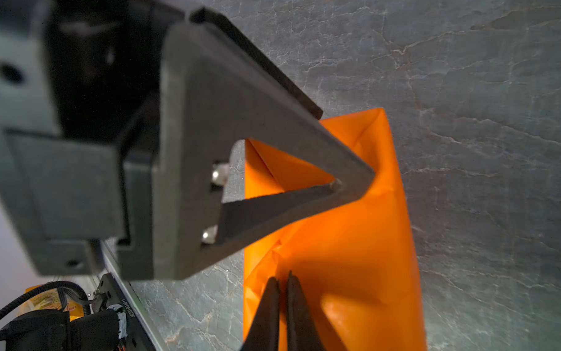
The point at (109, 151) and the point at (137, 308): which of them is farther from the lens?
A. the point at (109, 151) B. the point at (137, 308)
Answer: B
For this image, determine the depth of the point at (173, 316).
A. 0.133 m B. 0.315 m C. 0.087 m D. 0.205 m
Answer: B
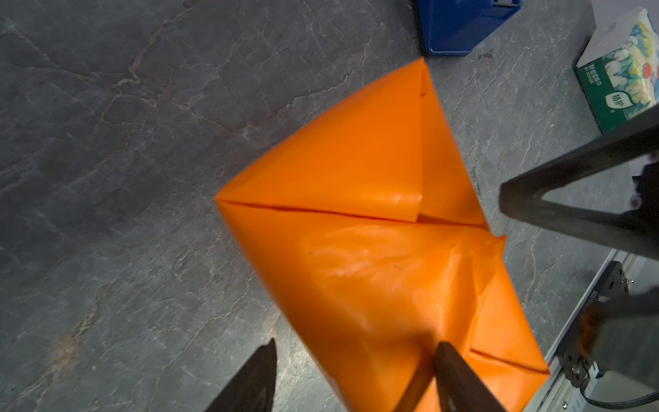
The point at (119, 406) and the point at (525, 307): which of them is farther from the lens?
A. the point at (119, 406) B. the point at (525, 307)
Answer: B
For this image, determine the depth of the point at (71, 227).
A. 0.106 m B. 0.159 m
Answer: B
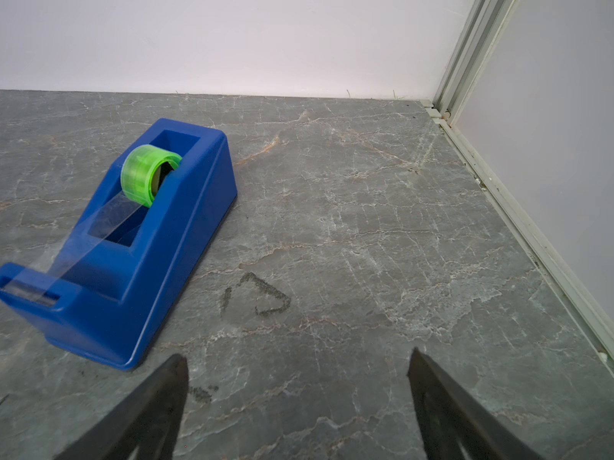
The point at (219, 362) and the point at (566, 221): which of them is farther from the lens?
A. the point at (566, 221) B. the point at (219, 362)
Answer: A
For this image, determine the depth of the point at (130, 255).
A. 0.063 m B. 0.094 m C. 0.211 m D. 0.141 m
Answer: D
